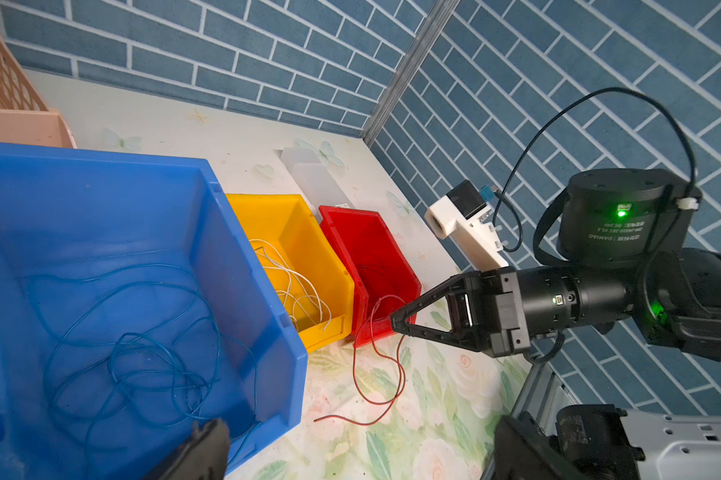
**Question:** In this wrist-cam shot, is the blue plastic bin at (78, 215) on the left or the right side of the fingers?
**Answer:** It's left for the blue plastic bin at (78, 215).

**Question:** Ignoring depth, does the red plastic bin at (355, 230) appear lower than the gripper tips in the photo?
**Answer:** No.

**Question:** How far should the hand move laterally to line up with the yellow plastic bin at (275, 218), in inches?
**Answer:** 4.3 inches left, roughly.

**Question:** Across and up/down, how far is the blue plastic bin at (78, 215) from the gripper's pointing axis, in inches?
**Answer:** The gripper should go 9.0 inches left and 0.8 inches up.

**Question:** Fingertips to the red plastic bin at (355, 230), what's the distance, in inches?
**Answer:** My estimate: 14.6 inches.

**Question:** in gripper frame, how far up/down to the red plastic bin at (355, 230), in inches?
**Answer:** The TCP, moving up or down in the gripper's own frame to center on the red plastic bin at (355, 230), needs to go 2.8 inches down.

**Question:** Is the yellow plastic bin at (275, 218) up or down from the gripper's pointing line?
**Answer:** The gripper should go down.

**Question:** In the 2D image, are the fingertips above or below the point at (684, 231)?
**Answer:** In the 2D image, the fingertips are below the point at (684, 231).

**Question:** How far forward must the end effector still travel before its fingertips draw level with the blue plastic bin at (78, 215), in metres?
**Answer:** Looks like 0.156 metres.

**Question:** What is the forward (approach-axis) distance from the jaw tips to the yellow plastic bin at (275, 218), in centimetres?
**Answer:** 28.9 centimetres more.

